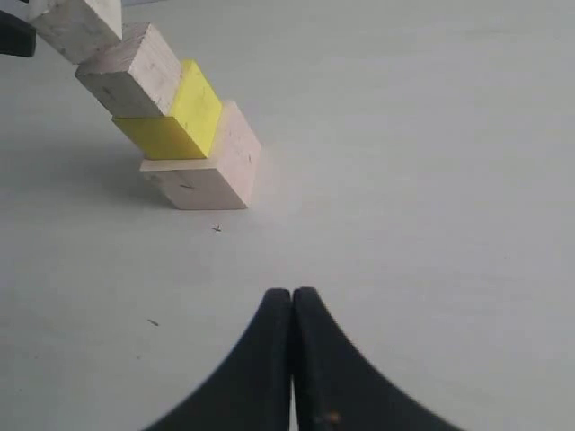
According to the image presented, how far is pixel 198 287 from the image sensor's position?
0.424 metres

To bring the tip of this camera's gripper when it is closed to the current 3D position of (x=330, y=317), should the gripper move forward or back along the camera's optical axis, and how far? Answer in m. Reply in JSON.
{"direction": "back", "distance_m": 0.021}

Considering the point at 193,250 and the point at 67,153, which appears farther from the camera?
the point at 67,153

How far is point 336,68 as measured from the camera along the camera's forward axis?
51.2 cm

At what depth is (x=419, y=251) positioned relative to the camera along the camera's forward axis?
1.232 ft

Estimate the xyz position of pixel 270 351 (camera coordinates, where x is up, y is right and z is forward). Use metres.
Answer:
(-0.029, -0.003, 0.085)

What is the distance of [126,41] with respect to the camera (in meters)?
0.321

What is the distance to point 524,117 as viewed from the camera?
1.342ft

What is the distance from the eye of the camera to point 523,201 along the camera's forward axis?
37.1 centimetres

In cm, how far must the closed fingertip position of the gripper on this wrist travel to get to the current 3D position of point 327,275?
27.5

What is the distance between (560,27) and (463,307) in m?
0.307

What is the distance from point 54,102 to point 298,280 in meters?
0.480

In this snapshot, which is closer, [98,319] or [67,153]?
[98,319]

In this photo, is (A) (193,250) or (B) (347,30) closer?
(A) (193,250)

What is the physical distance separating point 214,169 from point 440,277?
21.0 cm

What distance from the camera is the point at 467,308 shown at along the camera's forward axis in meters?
0.343

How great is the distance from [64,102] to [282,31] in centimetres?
33.1

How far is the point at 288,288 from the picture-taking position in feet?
1.298

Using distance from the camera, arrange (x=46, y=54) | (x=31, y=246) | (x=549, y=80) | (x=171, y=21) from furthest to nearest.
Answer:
(x=46, y=54)
(x=171, y=21)
(x=31, y=246)
(x=549, y=80)

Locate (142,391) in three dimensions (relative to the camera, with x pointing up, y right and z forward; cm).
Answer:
(-16.9, -12.5, 39.1)

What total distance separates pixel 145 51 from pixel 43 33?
64mm

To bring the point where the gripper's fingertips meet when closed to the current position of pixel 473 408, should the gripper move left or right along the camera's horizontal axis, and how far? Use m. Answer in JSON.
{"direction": "right", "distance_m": 0.129}

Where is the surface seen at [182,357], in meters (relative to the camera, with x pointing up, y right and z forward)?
(-0.142, -0.091, 0.394)

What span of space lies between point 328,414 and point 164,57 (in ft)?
1.071

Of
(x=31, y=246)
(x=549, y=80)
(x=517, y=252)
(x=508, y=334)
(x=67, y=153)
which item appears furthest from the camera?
(x=67, y=153)

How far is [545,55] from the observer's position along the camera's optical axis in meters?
0.435

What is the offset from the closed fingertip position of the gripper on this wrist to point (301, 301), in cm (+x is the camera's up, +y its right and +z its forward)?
(0.9, 0.2, -1.3)
